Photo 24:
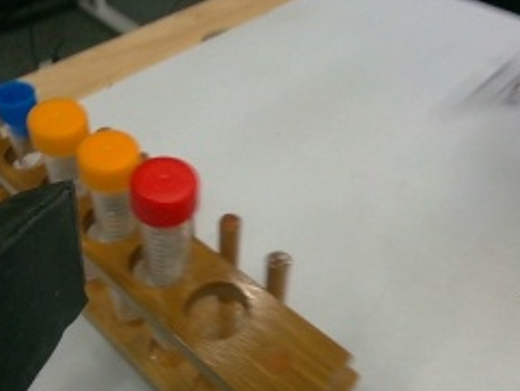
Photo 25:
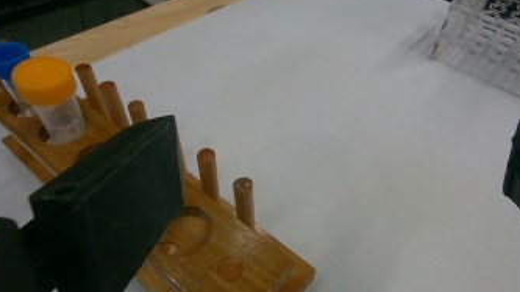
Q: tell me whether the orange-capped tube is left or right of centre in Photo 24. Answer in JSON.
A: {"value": "left"}
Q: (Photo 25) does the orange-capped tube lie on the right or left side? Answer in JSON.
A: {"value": "left"}
